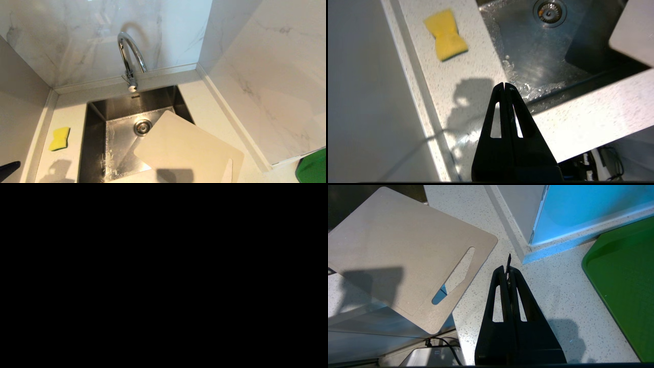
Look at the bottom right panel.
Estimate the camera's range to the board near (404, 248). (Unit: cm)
39.6cm.
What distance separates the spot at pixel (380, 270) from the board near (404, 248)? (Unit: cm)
7.2cm.
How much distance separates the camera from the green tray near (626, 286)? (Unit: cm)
33.4cm.
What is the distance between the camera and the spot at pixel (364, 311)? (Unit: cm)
36.8cm.
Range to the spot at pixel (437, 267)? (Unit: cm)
37.4cm.
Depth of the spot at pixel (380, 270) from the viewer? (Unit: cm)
37.6cm.
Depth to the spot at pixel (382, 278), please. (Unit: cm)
36.8cm.
